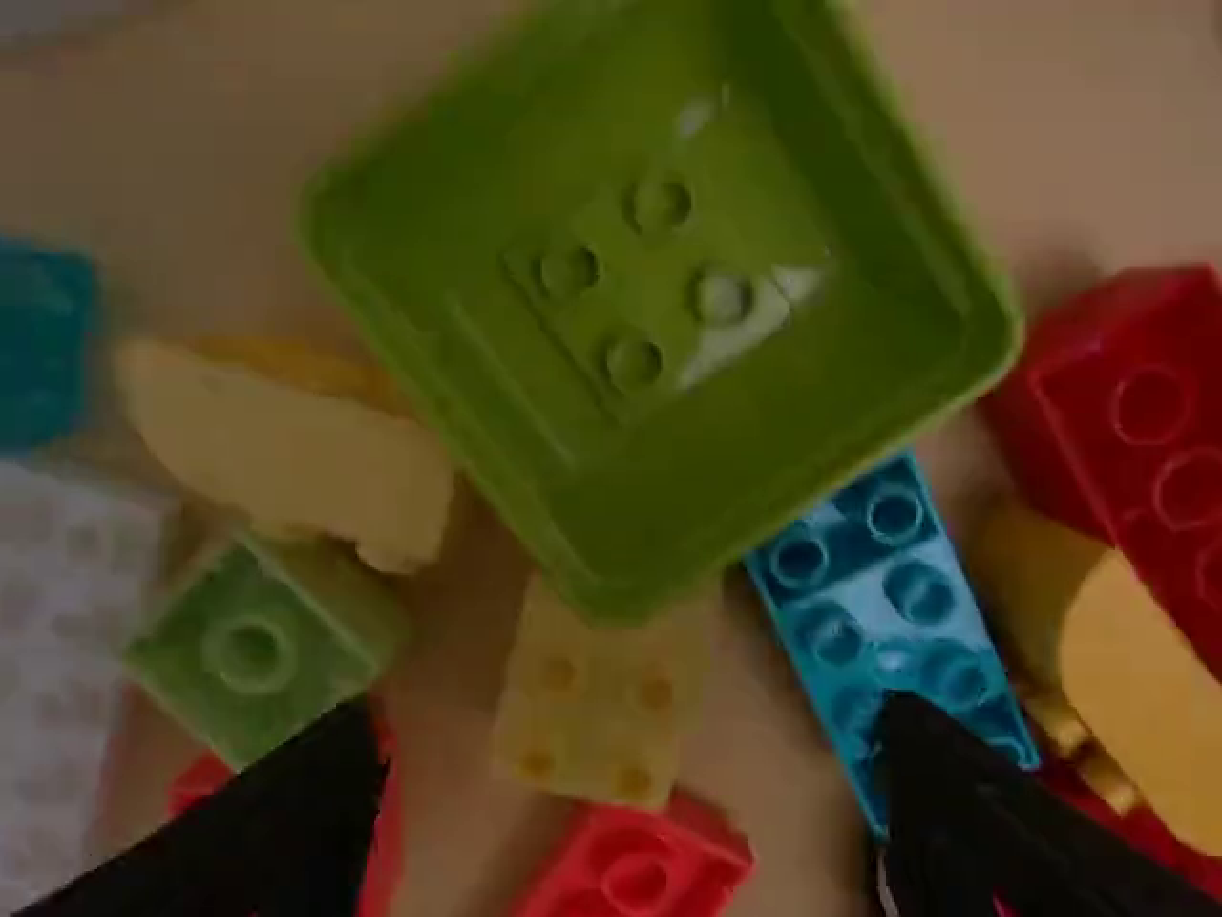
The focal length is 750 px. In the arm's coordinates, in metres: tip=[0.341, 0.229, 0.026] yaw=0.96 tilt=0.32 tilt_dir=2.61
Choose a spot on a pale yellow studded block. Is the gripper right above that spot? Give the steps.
Pale yellow studded block: pixel (610, 696)
Going straight down, the gripper lands at: (635, 641)
Gap right in the picture ≈ -0.004 m
Gap up in the picture ≈ -0.010 m
Picture right, in the arm's axes = (cos(yaw), sin(yaw)) = (cos(0.96), sin(0.96)) = (0.574, 0.819)
Picture up, in the arm's axes = (-sin(yaw), cos(yaw)) = (-0.819, 0.574)
Move = gap right × picture right + gap up × picture up = -0.004 × (0.574, 0.819) + (-0.010) × (-0.819, 0.574) = (0.006, -0.009) m
Target = tip + move = (0.341, 0.229) + (0.006, -0.009) = (0.347, 0.220) m
Distance to move = √(0.006² + (-0.009)²) = 0.011 m
Lined up (within 0.02 m)? 0.011 < 0.02, so yes
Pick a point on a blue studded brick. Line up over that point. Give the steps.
Blue studded brick: pixel (888, 612)
Going straight down, the gripper lands at: (635, 641)
Gap right in the picture ≈ 0.043 m
Gap up in the picture ≈ 0.005 m
Picture right, in the arm's axes = (cos(yaw), sin(yaw)) = (cos(0.96), sin(0.96)) = (0.574, 0.819)
Picture up, in the arm's axes = (-sin(yaw), cos(yaw)) = (-0.819, 0.574)
Move = gap right × picture right + gap up × picture up = 0.043 × (0.574, 0.819) + 0.005 × (-0.819, 0.574) = (0.021, 0.038) m
Target = tip + move = (0.341, 0.229) + (0.021, 0.038) = (0.362, 0.267) m
Distance to move = √(0.021² + 0.038²) = 0.043 m
Lined up to begin with (within 0.02 m)? 0.043 ≥ 0.02, so no
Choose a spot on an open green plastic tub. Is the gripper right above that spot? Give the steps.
Open green plastic tub: pixel (659, 306)
Going straight down, the gripper lands at: (635, 641)
Gap right in the picture ≈ 0.004 m
Gap up in the picture ≈ 0.055 m
Picture right, in the arm's axes = (cos(yaw), sin(yaw)) = (cos(0.96), sin(0.96)) = (0.574, 0.819)
Picture up, in the arm's axes = (-sin(yaw), cos(yaw)) = (-0.819, 0.574)
Move = gap right × picture right + gap up × picture up = 0.004 × (0.574, 0.819) + 0.055 × (-0.819, 0.574) = (-0.043, 0.035) m
Target = tip + move = (0.341, 0.229) + (-0.043, 0.035) = (0.298, 0.264) m
Distance to move = √((-0.043)² + 0.035²) = 0.055 m
Lined up (within 0.02 m)? 0.055 ≥ 0.02, so no
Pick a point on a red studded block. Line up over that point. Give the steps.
Red studded block: pixel (642, 860)
Going straight down, the gripper lands at: (635, 641)
Gap right in the picture ≈ 0.000 m
Gap up in the picture ≈ -0.047 m
Picture right, in the arm's axes = (cos(yaw), sin(yaw)) = (cos(0.96), sin(0.96)) = (0.574, 0.819)
Picture up, in the arm's axes = (-sin(yaw), cos(yaw)) = (-0.819, 0.574)
Move = gap right × picture right + gap up × picture up = 0.000 × (0.574, 0.819) + (-0.047) × (-0.819, 0.574) = (0.038, -0.027) m
Target = tip + move = (0.341, 0.229) + (0.038, -0.027) = (0.379, 0.202) m
Distance to move = √(0.038² + (-0.027)²) = 0.047 m
Lined up to begin with (within 0.02 m)? 0.047 ≥ 0.02, so no
